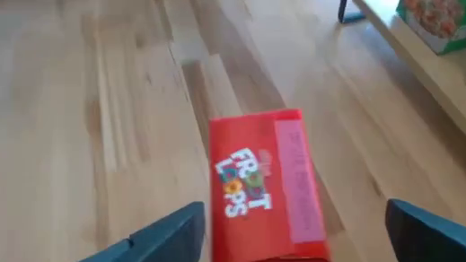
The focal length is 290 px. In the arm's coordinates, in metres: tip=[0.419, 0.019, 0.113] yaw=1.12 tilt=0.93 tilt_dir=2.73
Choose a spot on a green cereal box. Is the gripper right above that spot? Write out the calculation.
Green cereal box: pixel (450, 22)
Spot straight below the gripper: (299, 211)
Offset right in the image ≈ 0.134 m
Offset up in the image ≈ 0.184 m
Image right, in the arm's axes = (cos(yaw), sin(yaw)) = (cos(1.12), sin(1.12)) = (0.436, 0.900)
Image up, in the arm's axes = (-sin(yaw), cos(yaw)) = (-0.900, 0.436)
Move = offset right × image right + offset up × image up = 0.134 × (0.436, 0.900) + 0.184 × (-0.900, 0.436) = (-0.107, 0.201) m
Target = tip + move = (0.419, 0.019) + (-0.107, 0.201) = (0.312, 0.220) m
Length of the move = √((-0.107)² + 0.201²) = 0.228 m
Lined up (within 0.02 m)? 0.228 ≥ 0.02, so no
